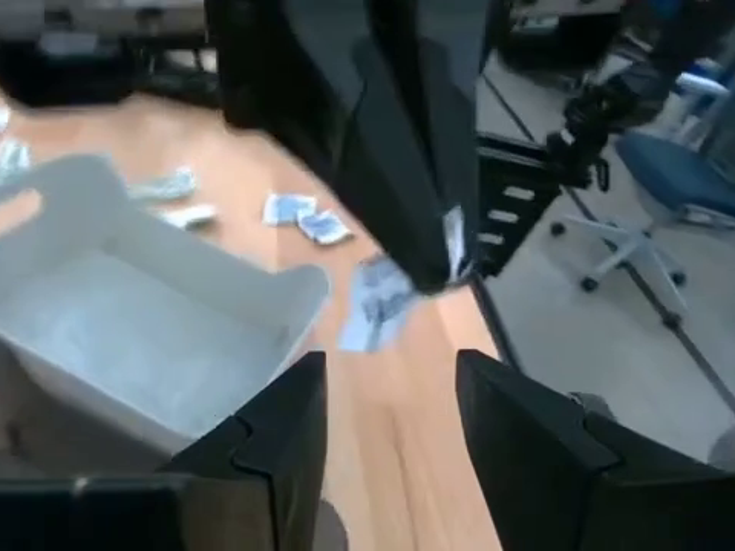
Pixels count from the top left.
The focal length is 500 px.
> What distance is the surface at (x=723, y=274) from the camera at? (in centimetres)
265.3 cm
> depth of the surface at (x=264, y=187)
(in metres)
0.488 m
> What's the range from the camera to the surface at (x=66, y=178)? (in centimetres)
30.6 cm
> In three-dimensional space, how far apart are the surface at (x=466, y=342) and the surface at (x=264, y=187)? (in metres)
0.244 m
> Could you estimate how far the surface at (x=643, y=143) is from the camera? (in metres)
2.081 m
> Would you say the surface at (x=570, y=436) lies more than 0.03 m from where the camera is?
yep
